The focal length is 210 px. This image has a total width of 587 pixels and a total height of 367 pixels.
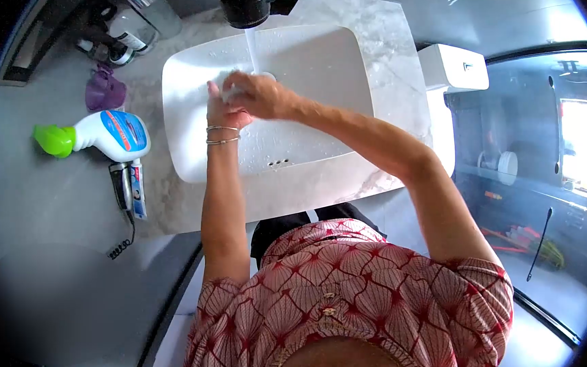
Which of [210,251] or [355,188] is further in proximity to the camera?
[355,188]

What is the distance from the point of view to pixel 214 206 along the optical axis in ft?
1.028

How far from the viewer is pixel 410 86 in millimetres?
423

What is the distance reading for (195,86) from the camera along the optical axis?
418 millimetres

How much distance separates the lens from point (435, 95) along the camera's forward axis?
0.976m

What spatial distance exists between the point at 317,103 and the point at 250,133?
0.886 feet

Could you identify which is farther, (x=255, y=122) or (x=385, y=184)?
(x=255, y=122)

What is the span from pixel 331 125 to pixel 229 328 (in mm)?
274

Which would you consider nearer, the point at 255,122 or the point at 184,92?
the point at 184,92

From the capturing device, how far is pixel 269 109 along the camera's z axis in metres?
0.276

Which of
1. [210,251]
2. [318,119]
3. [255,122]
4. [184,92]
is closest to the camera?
[318,119]

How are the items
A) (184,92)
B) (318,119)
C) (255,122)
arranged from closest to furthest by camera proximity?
(318,119) → (184,92) → (255,122)

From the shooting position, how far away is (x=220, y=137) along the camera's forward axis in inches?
12.76

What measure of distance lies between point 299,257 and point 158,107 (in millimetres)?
407

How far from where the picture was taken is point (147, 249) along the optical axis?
41.6cm

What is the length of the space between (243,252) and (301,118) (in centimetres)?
22.2

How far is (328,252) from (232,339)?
6.50 inches

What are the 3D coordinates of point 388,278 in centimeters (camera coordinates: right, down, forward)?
(9.3, 9.5, 17.9)

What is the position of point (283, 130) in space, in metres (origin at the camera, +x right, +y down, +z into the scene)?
(-0.024, -0.130, 0.504)

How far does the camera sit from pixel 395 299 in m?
0.153

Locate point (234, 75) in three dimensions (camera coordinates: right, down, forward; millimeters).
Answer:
(-90, -162, 279)

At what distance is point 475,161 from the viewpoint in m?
1.438

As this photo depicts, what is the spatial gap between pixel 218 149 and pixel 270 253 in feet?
0.741
